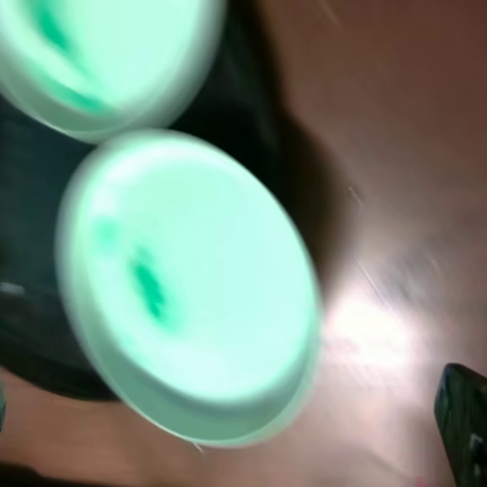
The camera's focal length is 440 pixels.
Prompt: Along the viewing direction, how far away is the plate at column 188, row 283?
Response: The camera is 27.2 centimeters from the plate at column 188, row 283.

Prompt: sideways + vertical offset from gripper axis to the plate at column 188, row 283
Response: The sideways and vertical offset from the gripper's axis to the plate at column 188, row 283 is 1.6 centimeters left and 6.5 centimeters down.

